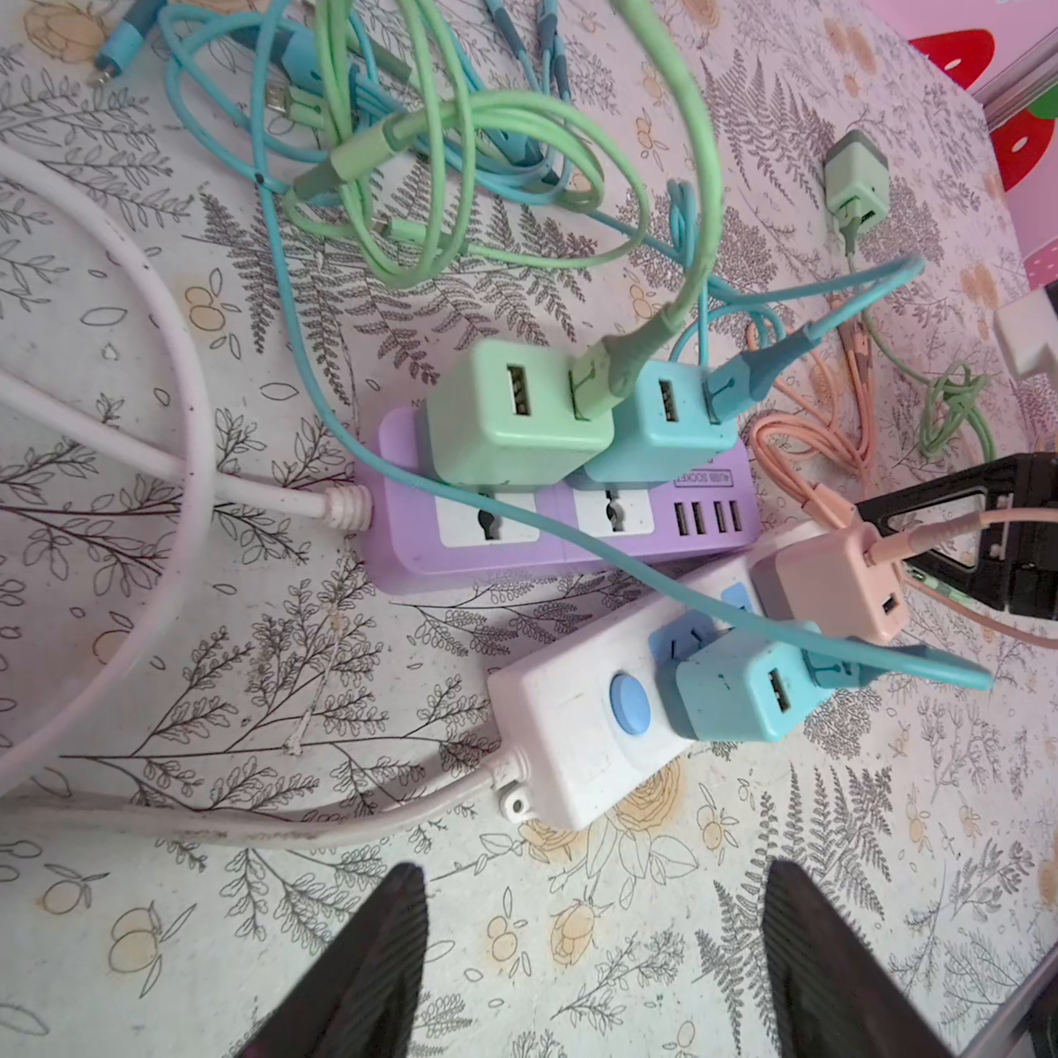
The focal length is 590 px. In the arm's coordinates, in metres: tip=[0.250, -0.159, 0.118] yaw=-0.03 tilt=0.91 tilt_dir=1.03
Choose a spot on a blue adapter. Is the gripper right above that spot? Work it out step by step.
Blue adapter: at (740, 697)
Spot straight below the gripper: (408, 829)
Error right in the picture ≈ 0.079 m
Error up in the picture ≈ 0.034 m
Picture right, in the arm's axes = (cos(yaw), sin(yaw)) = (cos(-0.03), sin(-0.03)) = (1.000, -0.030)
Picture up, in the arm's axes = (-sin(yaw), cos(yaw)) = (0.030, 1.000)
Move = error right * picture right + error up * picture up = 0.079 * (1.000, -0.030) + 0.034 * (0.030, 1.000) = (0.080, 0.032) m
New position = tip + move = (0.250, -0.159) + (0.080, 0.032) = (0.330, -0.127) m
Length of the move = sqrt(0.080^2 + 0.032^2) = 0.086 m
Lined up (within 0.02 m)? 0.086 >= 0.02, so no
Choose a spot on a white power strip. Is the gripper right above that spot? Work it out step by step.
White power strip: at (565, 733)
Spot straight below the gripper: (408, 829)
Error right in the picture ≈ 0.040 m
Error up in the picture ≈ 0.025 m
Picture right, in the arm's axes = (cos(yaw), sin(yaw)) = (cos(-0.03), sin(-0.03)) = (1.000, -0.030)
Picture up, in the arm's axes = (-sin(yaw), cos(yaw)) = (0.030, 1.000)
Move = error right * picture right + error up * picture up = 0.040 * (1.000, -0.030) + 0.025 * (0.030, 1.000) = (0.041, 0.024) m
New position = tip + move = (0.250, -0.159) + (0.041, 0.024) = (0.291, -0.135) m
Length of the move = sqrt(0.041^2 + 0.024^2) = 0.048 m
Lined up (within 0.02 m)? 0.048 >= 0.02, so no
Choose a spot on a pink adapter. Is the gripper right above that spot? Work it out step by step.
Pink adapter: at (821, 578)
Spot straight below the gripper: (408, 829)
Error right in the picture ≈ 0.131 m
Error up in the picture ≈ 0.077 m
Picture right, in the arm's axes = (cos(yaw), sin(yaw)) = (cos(-0.03), sin(-0.03)) = (1.000, -0.030)
Picture up, in the arm's axes = (-sin(yaw), cos(yaw)) = (0.030, 1.000)
Move = error right * picture right + error up * picture up = 0.131 * (1.000, -0.030) + 0.077 * (0.030, 1.000) = (0.133, 0.073) m
New position = tip + move = (0.250, -0.159) + (0.133, 0.073) = (0.383, -0.086) m
Length of the move = sqrt(0.133^2 + 0.073^2) = 0.152 m
Lined up (within 0.02 m)? 0.152 >= 0.02, so no
